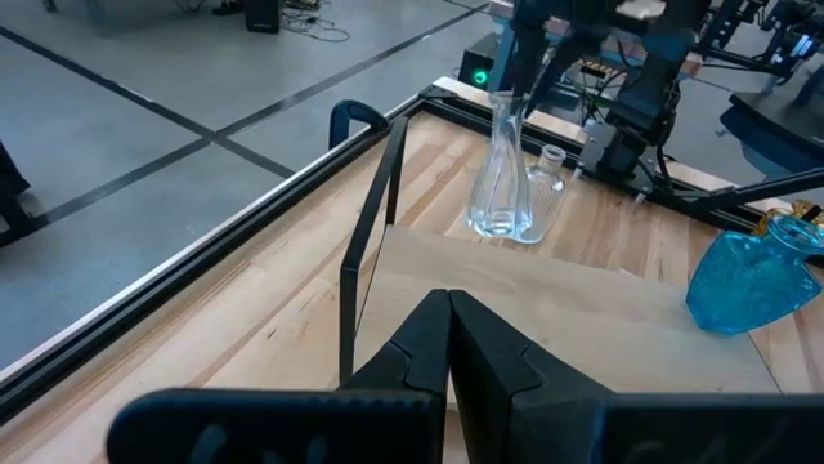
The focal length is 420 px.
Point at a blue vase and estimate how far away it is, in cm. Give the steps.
Location: (753, 284)
Edge pixels: (744, 235), (772, 321)
Apparent size = sqrt((772 - 744)**2 + (321 - 235)**2) = 90 px
Real size ~ 8.7 cm
Depth = focal length * real size / apparent size = 420 * 8.7 / 90 = 40.6 cm
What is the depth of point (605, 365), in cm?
38.5
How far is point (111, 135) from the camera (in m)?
2.01
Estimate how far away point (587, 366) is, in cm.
38.1
